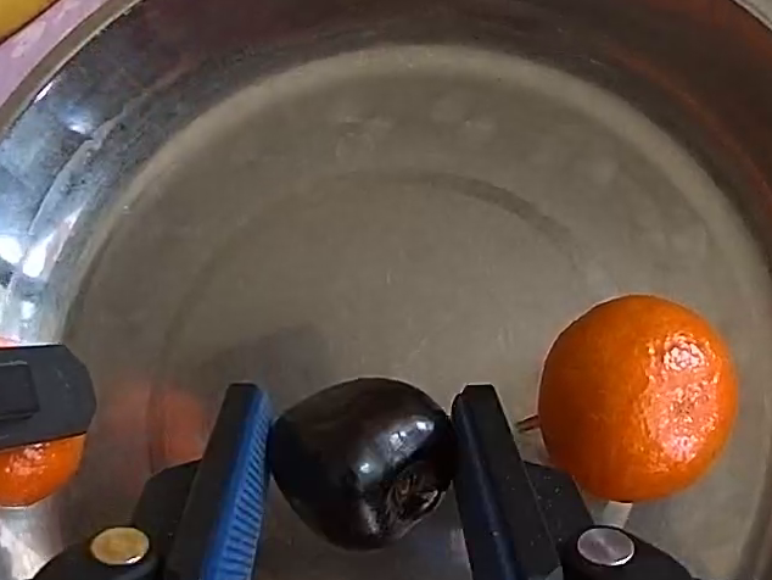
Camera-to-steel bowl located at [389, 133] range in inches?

Its depth is about 7.3 in.

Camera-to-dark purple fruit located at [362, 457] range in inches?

Its depth is about 4.5 in.

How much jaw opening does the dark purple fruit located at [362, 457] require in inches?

I'd say 1.2 in.

